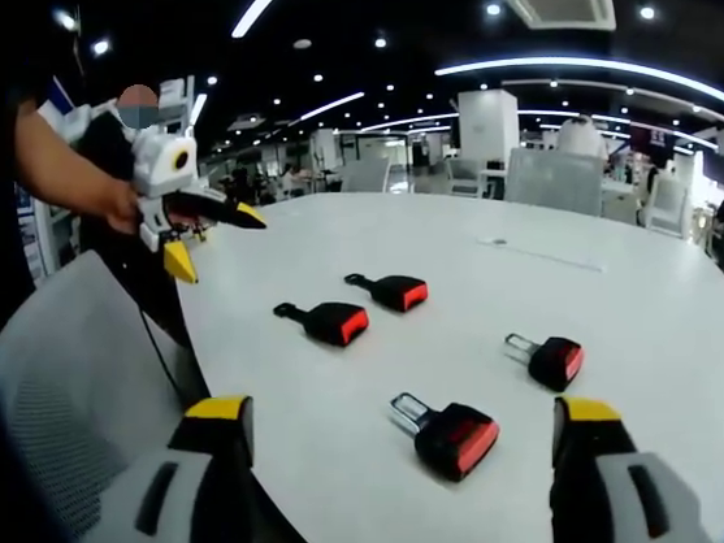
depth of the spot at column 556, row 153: 88.7 centimetres
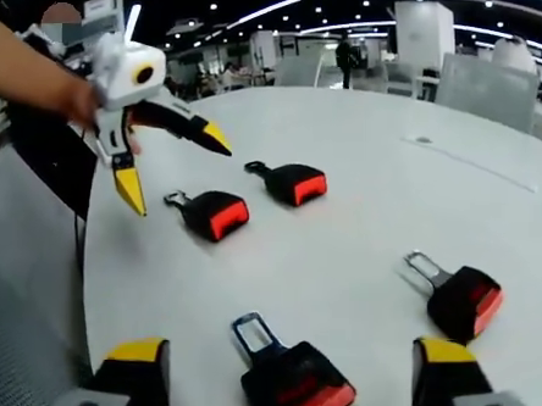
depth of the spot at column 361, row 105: 79.8 centimetres
